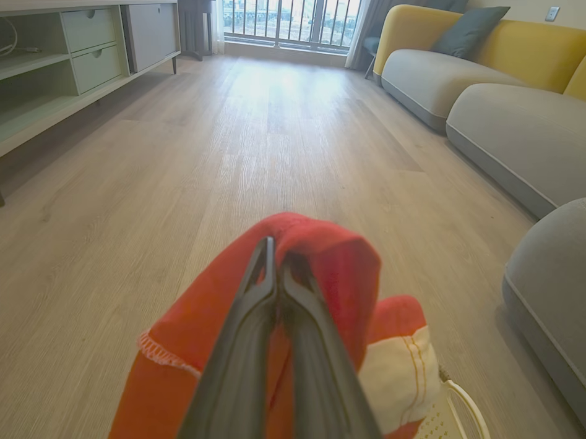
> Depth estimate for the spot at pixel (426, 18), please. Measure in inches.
97 in
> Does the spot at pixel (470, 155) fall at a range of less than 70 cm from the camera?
no
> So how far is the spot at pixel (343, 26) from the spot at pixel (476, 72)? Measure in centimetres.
240 cm
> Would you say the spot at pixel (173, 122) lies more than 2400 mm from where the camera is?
no
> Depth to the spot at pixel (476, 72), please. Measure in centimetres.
168 cm
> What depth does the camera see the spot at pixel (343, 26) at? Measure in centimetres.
352 cm
